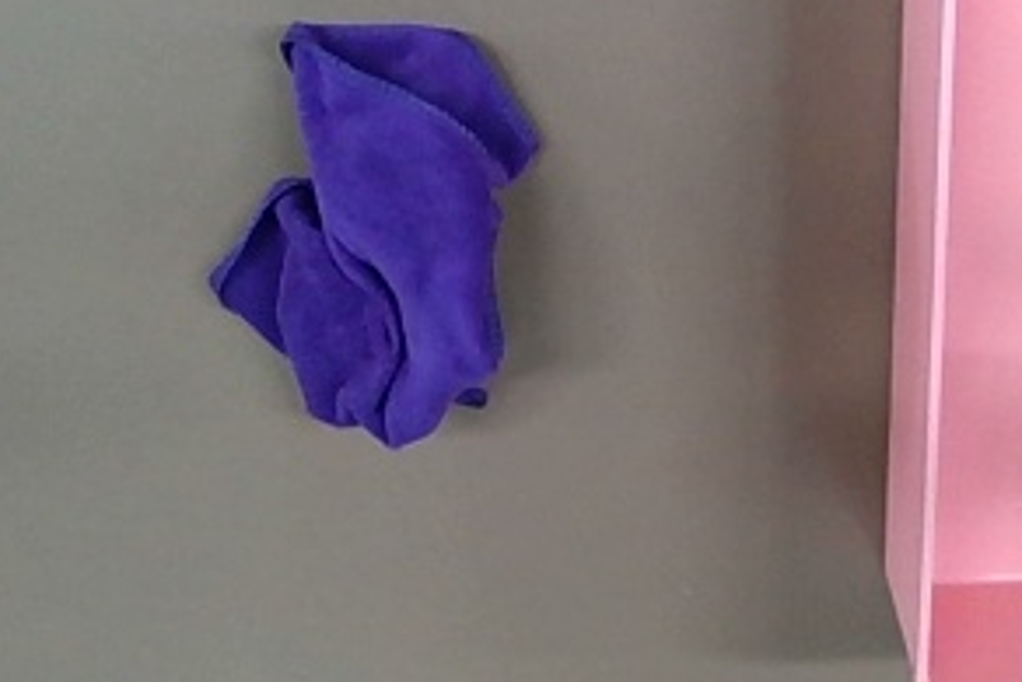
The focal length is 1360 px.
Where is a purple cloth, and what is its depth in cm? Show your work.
Pixel: (358, 274)
Edges: (325, 418), (445, 30)
Size in the image = √((445 - 325)² + (418 - 30)²) = 406 px
True size ≈ 16.4 cm
Depth = focal length · true size / size in the image = 1360 · 16.4 / 406 = 54.9 cm
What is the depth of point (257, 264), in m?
0.561
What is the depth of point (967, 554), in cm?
61.3
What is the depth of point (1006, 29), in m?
0.558
